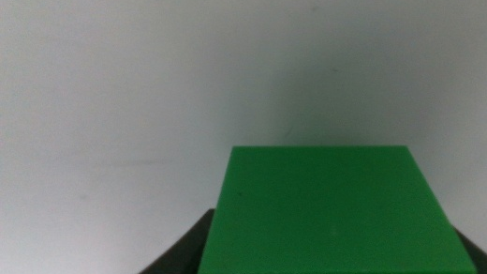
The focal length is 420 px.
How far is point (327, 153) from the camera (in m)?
0.12
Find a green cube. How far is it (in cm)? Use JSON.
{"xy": [332, 229], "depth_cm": 8.9}
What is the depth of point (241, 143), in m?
0.13
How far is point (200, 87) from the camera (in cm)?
12.3
